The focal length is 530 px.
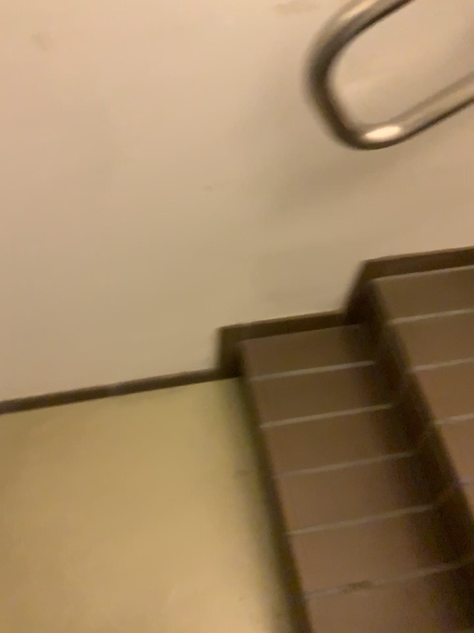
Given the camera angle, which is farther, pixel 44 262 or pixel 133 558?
pixel 133 558

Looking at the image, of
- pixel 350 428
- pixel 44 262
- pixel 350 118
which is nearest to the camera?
pixel 350 118

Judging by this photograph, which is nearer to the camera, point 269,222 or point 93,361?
point 269,222

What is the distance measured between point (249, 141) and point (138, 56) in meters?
0.20

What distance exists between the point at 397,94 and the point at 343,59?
0.31ft

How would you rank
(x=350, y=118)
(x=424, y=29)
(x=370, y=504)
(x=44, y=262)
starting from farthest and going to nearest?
1. (x=370, y=504)
2. (x=44, y=262)
3. (x=350, y=118)
4. (x=424, y=29)

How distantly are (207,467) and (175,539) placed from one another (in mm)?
170

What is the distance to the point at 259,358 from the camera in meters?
1.20

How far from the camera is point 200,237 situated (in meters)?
0.91

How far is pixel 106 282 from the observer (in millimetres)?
951

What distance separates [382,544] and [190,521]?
41 cm

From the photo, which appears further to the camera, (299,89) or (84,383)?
(84,383)

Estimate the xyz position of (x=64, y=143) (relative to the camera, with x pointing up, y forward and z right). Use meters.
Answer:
(0.22, 0.69, -0.23)

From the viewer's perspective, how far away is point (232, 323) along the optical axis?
1.16m

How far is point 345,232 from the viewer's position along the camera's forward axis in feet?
3.21

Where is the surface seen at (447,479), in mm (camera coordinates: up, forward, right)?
(-308, 964, 383)

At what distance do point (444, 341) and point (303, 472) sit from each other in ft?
1.22

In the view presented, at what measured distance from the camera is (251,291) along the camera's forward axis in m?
1.08

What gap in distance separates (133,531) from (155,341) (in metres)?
0.41

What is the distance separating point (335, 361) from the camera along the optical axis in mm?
1199

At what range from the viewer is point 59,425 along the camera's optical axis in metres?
1.26

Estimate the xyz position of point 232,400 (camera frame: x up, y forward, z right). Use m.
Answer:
(-0.23, 1.33, -0.01)

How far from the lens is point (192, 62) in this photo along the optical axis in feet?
2.09
